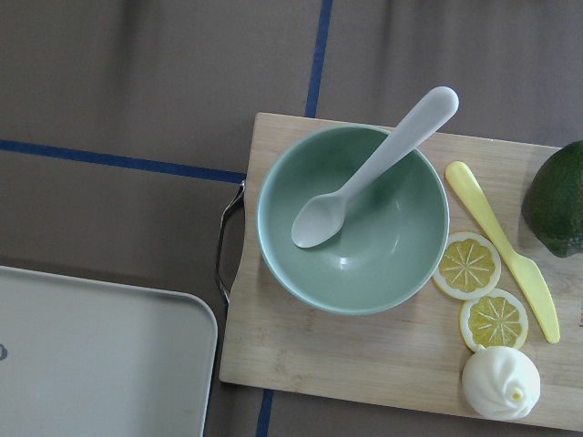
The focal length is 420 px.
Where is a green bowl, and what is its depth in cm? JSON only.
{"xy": [385, 252], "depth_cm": 33.5}
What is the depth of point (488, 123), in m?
0.387
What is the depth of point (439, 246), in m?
0.294
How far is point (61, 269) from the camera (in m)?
0.389
